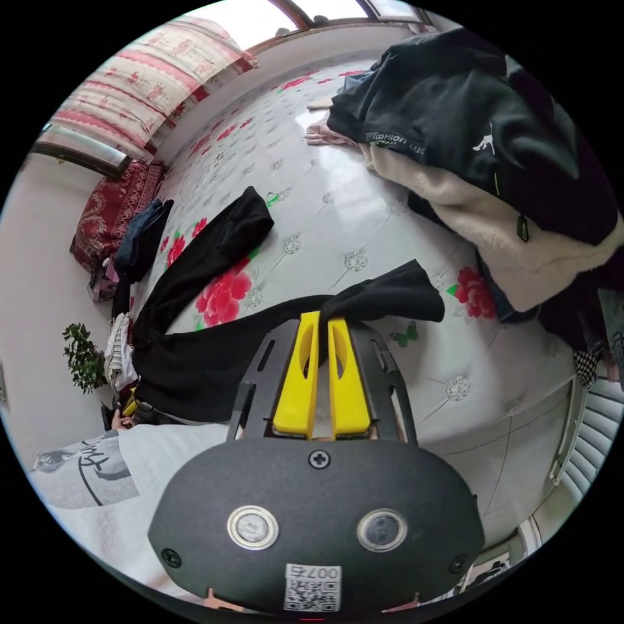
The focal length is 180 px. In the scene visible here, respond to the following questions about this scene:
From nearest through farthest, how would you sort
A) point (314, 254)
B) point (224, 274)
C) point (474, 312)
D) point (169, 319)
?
1. point (474, 312)
2. point (314, 254)
3. point (224, 274)
4. point (169, 319)

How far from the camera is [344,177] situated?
318 mm

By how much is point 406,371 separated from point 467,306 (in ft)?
0.439

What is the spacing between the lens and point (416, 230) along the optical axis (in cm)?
25.1

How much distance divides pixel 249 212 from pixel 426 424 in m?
0.534

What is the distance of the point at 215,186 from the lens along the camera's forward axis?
546mm

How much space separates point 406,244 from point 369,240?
62 millimetres

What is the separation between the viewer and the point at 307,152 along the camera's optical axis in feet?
1.227

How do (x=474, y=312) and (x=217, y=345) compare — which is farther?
(x=217, y=345)

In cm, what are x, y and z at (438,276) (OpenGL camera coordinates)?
(19.3, 6.2, -23.3)

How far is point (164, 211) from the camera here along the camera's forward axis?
28.04 inches

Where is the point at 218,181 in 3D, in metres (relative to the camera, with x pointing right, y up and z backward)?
(-0.359, 0.534, -0.545)

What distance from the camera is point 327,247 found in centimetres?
31.0

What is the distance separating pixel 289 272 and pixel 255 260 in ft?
0.325

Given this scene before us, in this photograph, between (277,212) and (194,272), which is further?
(194,272)

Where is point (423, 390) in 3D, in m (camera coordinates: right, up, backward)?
(0.162, -0.104, -0.220)

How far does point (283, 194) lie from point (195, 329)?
1.373ft

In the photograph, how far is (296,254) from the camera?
13.19 inches

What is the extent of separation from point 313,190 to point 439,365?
408mm

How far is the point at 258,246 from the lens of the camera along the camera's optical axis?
38.1 centimetres

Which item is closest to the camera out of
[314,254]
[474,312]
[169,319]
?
[474,312]

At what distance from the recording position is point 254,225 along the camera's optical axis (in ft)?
1.154

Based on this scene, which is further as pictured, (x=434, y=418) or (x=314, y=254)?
(x=314, y=254)
